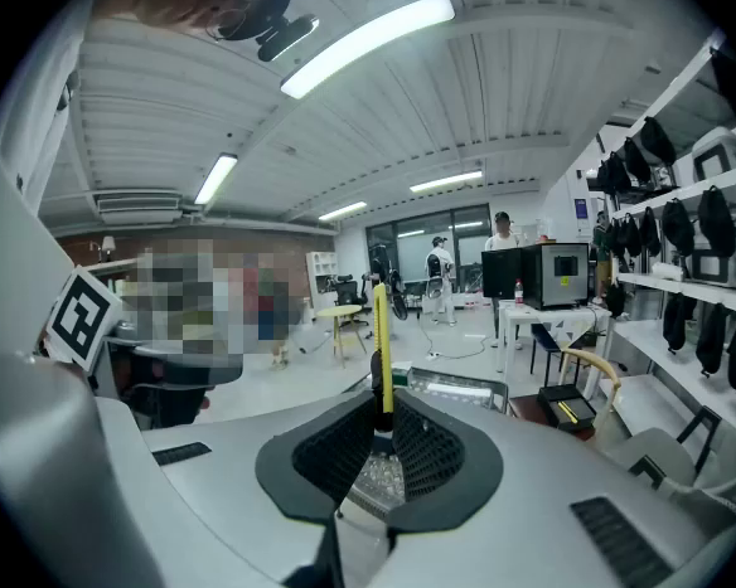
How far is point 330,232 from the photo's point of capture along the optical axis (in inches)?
207.93

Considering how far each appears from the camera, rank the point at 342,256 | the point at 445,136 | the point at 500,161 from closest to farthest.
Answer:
1. the point at 445,136
2. the point at 500,161
3. the point at 342,256

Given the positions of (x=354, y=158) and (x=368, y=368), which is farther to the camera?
(x=354, y=158)

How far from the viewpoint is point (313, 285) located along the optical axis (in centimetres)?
500.7

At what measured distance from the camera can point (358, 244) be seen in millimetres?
5499

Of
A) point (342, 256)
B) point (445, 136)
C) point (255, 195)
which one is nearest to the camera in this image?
point (445, 136)

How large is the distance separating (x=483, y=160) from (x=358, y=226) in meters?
3.65

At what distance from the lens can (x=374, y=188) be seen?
3.70 meters

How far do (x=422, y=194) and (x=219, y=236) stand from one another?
14.874ft

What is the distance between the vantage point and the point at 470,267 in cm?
423.3

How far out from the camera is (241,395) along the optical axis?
180.3cm

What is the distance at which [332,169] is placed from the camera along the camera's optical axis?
9.028ft

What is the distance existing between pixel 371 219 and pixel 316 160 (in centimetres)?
285.1

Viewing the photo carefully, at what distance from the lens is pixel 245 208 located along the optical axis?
346.6 cm

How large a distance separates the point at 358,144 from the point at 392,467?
3.06 m

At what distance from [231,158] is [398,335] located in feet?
11.00

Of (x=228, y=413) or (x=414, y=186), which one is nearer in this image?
(x=228, y=413)

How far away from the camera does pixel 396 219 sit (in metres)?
4.97

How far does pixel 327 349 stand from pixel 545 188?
5475 millimetres

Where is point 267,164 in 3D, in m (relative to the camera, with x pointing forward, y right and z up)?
(2.278, -1.461, 1.858)

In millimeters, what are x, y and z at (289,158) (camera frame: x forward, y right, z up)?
(2260, -1130, 1906)

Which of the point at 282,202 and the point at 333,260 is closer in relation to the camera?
the point at 282,202

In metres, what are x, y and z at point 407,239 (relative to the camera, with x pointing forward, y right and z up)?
(5.010, 1.076, 1.492)
